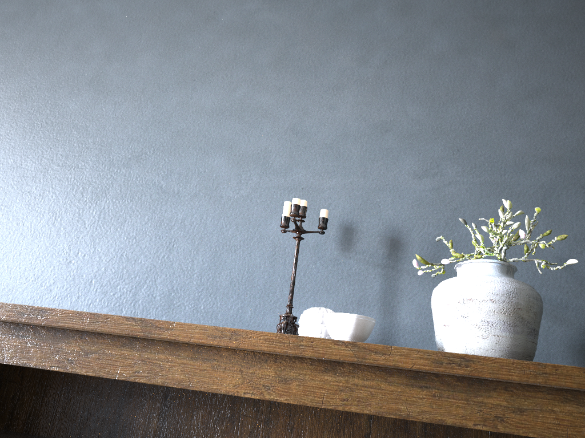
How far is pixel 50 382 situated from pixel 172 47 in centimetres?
126

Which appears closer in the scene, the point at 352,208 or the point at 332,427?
the point at 332,427

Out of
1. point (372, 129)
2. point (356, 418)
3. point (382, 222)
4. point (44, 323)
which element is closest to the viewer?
point (44, 323)

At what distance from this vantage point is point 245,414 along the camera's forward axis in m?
1.40

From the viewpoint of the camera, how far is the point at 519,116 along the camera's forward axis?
5.27 feet

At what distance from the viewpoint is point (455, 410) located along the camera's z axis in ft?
3.20

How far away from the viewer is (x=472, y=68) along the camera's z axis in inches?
66.5

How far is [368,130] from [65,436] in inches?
51.8

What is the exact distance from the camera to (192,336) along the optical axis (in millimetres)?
1062

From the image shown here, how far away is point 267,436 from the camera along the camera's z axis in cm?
137

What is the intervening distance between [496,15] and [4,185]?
1.85 meters

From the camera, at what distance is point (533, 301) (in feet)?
3.60

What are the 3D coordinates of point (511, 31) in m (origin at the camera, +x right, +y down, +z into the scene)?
(0.74, -0.66, 1.71)

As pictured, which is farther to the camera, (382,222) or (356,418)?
(382,222)

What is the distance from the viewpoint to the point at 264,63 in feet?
6.03

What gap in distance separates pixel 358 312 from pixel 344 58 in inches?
35.4

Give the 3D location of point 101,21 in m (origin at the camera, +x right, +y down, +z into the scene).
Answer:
(-0.76, -0.82, 2.03)

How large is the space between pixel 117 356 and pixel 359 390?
0.53m

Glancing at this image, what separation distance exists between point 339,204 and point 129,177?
74 cm

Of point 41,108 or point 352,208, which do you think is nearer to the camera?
point 352,208

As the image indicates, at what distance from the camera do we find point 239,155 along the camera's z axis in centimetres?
173

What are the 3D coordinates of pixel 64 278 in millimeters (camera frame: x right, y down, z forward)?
(-757, 170, 1684)

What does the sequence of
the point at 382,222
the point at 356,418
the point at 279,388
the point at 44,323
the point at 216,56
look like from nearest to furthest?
the point at 279,388 → the point at 44,323 → the point at 356,418 → the point at 382,222 → the point at 216,56
